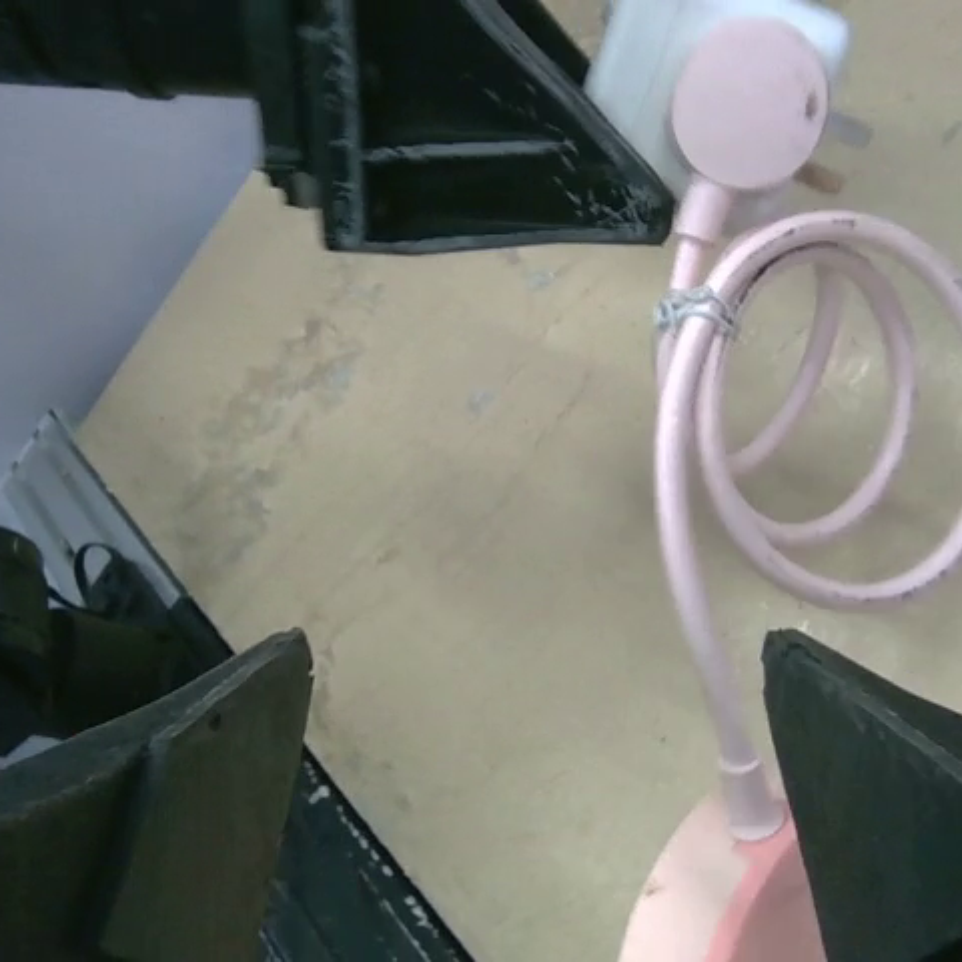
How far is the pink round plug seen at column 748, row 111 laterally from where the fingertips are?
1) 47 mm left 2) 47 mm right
2)
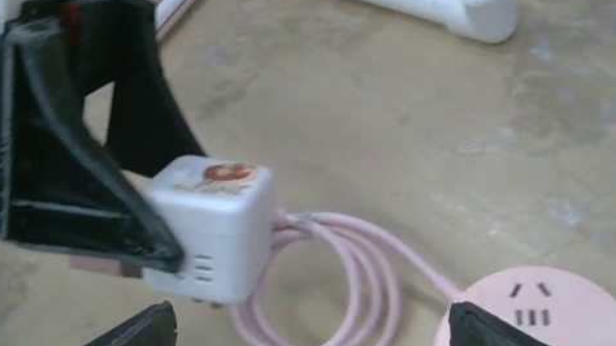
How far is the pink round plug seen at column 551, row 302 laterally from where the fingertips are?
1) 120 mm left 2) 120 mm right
2)
